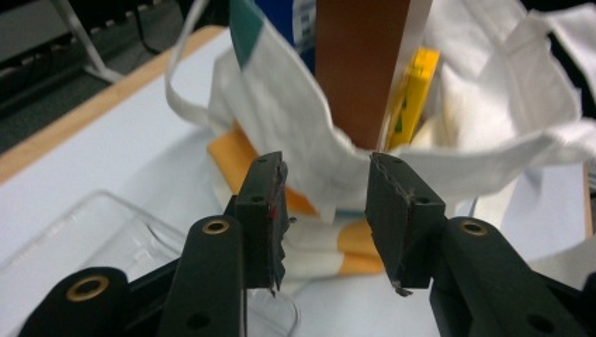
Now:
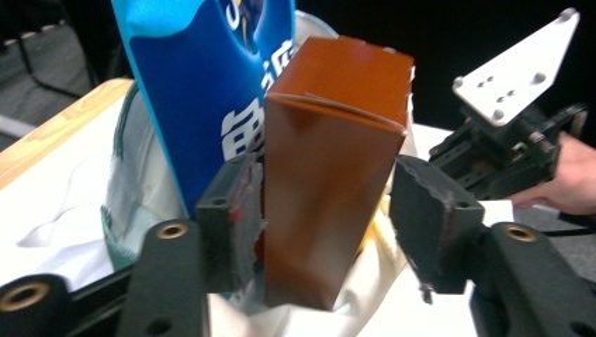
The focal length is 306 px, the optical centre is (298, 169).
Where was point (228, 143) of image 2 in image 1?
[297, 24]
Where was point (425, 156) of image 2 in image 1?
[489, 99]
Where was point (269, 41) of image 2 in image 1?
out of view
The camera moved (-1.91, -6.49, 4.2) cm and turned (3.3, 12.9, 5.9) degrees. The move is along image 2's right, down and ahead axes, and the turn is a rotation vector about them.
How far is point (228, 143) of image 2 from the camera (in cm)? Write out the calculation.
In image 1: (297, 24)
Lens distortion: small
Without the rotation = (297, 24) rotated by (-3.3, -12.9, -5.9) degrees = (214, 45)
Shift in y = 45 − 143 = -98 px
Pixels from centre = 45 − 169 = -124 px
Depth = (focal length × move down − pixels from centre × move ahead) / shift = (306 × (-6.49) − (-124) × 4.2) / (-98) = (-1985.94 − (-520.8)) / (-98) = -1465.14 / (-98) = 15.0 cm
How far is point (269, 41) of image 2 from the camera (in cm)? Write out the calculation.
In image 1: out of view, so can't triangulate
Depth by eye ≈ 18.8 cm
